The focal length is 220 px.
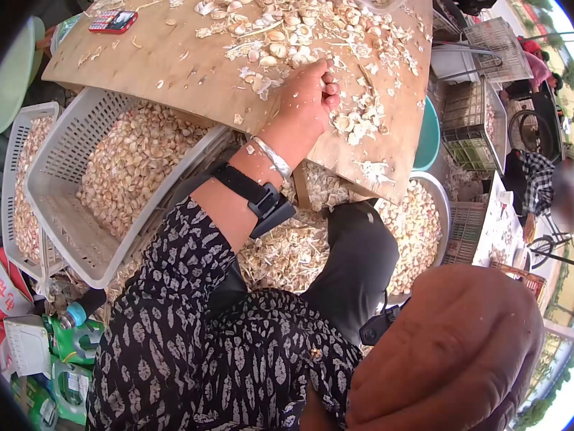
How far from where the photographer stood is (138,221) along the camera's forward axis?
0.35m

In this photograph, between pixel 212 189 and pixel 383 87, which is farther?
pixel 383 87

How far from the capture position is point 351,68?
34.3 cm

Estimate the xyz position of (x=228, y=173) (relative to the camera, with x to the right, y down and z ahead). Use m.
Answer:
(-0.063, -0.045, 0.228)

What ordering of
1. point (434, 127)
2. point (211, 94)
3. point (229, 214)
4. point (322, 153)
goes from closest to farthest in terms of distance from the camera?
1. point (229, 214)
2. point (211, 94)
3. point (322, 153)
4. point (434, 127)

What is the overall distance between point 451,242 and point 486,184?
0.55 metres

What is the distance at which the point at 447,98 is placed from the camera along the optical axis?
1.01m

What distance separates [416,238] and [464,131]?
660 millimetres

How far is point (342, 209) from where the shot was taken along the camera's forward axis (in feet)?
1.69

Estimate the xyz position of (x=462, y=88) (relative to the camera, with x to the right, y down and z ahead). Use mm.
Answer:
(1139, -856, 924)

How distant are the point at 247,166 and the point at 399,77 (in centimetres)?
41.8

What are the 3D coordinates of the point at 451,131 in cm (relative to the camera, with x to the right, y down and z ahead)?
(87.9, -46.2, 88.1)

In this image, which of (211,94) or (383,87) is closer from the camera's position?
(211,94)

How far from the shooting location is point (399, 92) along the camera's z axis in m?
0.38

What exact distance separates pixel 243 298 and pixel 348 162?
0.29 m

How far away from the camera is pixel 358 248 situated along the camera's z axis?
1.268ft

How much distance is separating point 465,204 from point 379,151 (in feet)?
3.16

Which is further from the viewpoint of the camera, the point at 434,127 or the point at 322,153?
the point at 434,127

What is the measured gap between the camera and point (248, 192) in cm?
22.7

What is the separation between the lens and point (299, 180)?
51.1 cm

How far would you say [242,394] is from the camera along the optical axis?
0.13m

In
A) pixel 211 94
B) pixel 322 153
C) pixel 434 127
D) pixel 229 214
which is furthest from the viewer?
pixel 434 127

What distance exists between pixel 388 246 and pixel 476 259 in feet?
2.40
